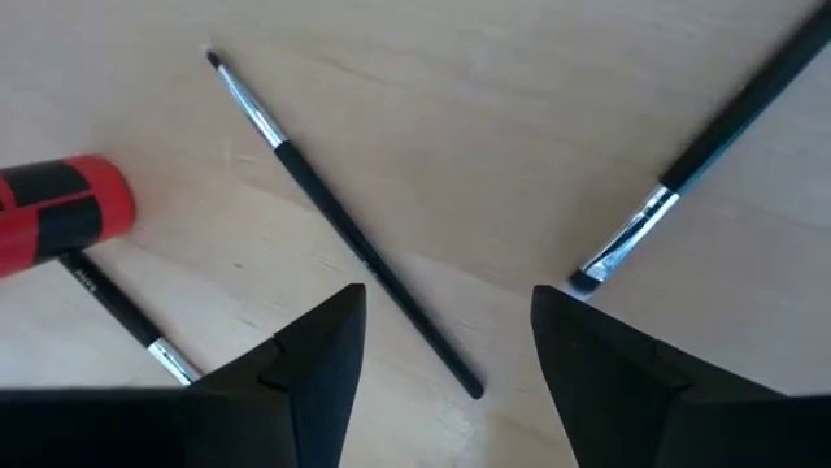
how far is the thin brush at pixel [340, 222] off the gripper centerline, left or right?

About 34 mm to the left, I think.

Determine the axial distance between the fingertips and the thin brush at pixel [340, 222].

31 mm in the pointing direction.

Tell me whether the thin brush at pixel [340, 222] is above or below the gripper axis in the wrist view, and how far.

About 11 mm up.

